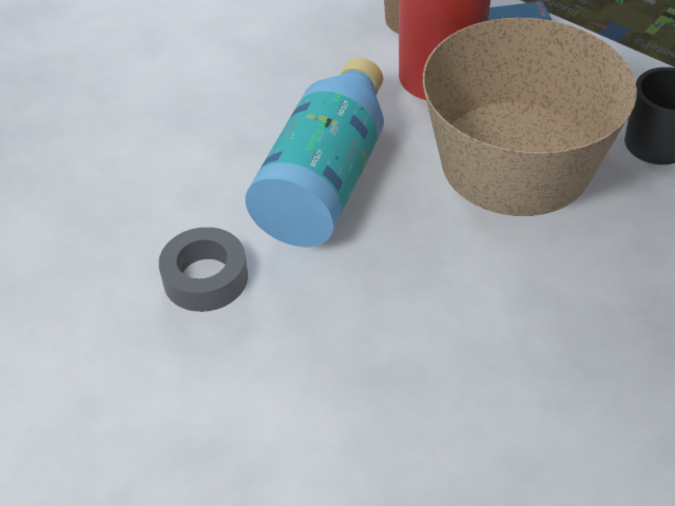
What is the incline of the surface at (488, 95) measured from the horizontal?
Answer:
78 degrees.
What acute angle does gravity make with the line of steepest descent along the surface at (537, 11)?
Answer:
90 degrees.
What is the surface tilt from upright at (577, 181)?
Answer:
13 degrees.
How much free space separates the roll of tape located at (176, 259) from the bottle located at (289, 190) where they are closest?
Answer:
0.019 m.
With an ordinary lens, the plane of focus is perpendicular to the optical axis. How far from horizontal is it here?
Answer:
41 degrees.
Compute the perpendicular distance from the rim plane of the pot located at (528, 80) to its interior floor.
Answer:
0.064 m.
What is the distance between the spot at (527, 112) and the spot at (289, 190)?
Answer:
0.208 m.
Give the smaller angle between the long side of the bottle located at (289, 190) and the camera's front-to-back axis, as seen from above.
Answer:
22 degrees.
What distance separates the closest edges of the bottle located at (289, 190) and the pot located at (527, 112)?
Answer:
0.033 m.
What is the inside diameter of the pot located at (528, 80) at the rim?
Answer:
0.135 m.
